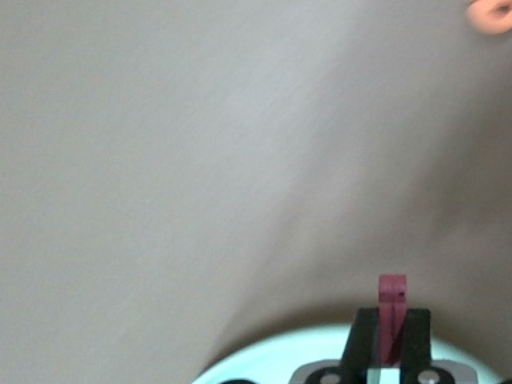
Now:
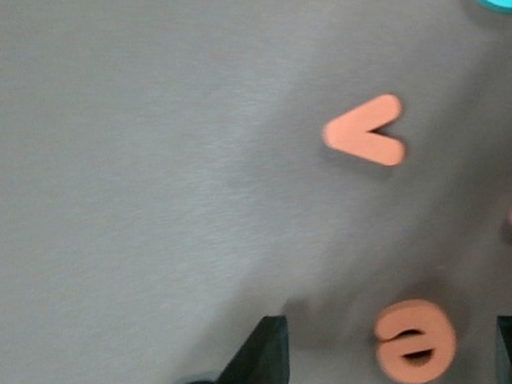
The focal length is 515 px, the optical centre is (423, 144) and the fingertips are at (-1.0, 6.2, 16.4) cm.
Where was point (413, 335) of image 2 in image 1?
out of view
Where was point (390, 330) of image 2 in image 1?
out of view
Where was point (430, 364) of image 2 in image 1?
out of view
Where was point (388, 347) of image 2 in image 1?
[476, 6]
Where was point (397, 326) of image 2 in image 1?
out of view
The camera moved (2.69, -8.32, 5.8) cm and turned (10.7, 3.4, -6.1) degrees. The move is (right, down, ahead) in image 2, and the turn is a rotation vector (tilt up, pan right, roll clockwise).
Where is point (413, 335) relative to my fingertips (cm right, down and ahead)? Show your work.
Same point in image 1: out of view, so can't triangulate
Depth ≈ 16.8 cm
Right of the camera = (x − centre x) × depth ÷ focal length = (413 − 423) × 16.8 ÷ 515 = -0.3 cm
Down from the camera = (y − centre y) × depth ÷ focal length = (335 − 144) × 16.8 ÷ 515 = 6.2 cm
Offset = (right, down, depth) − fingertips = (-0.3, 6.2, 16.8) − (-1.0, 6.2, 16.4) = (0.7, 0.0, 0.4) cm
Between the fingers? yes
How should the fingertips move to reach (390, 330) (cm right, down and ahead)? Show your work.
Same point in image 1: out of view, so can't triangulate
Depth ≈ 16.5 cm
Right of the camera = (x − centre x) × depth ÷ focal length = (390 − 423) × 16.5 ÷ 515 = -1.1 cm
Down from the camera = (y − centre y) × depth ÷ focal length = (330 − 144) × 16.5 ÷ 515 = 6.0 cm
Offset = (right, down, depth) − fingertips = (-1.1, 6.0, 16.5) − (-1.0, 6.2, 16.4) = (-0.1, -0.2, 0.1) cm
Between the fingers? yes
